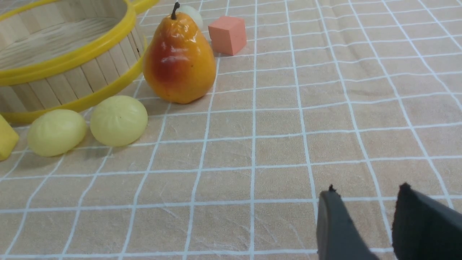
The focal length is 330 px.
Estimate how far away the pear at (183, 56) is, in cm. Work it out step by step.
Real size ≈ 7.3 cm
Endpoints: (151, 41), (215, 72)
Size in the image = √((215 - 151)² + (72 - 41)²) = 71 px
Depth = focal length · real size / size in the image = 330 · 7.3 / 71 = 33.9 cm
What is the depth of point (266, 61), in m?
0.415
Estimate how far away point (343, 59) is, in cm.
39.7
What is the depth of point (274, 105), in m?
0.349
